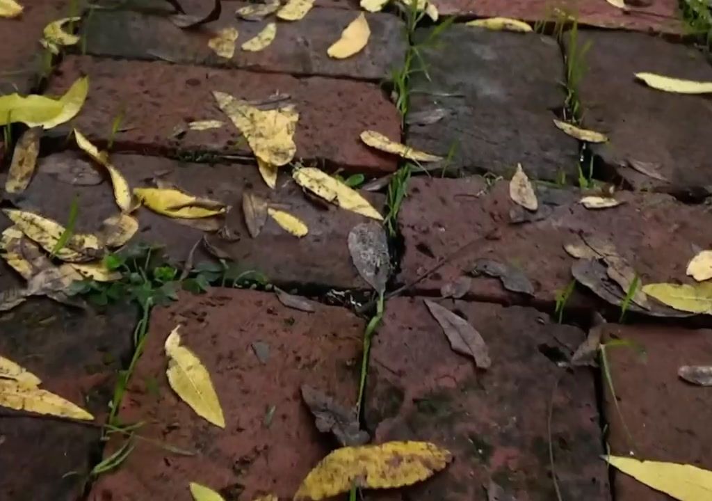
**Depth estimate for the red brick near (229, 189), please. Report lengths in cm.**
77.3 centimeters

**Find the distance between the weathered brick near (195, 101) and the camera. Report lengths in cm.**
82.1 centimeters

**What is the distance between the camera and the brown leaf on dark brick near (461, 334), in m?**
0.710 meters

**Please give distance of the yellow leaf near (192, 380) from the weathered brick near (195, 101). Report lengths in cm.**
20.2 centimeters

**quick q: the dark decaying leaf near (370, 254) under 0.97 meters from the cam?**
yes

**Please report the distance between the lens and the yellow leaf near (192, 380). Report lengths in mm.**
681 millimeters

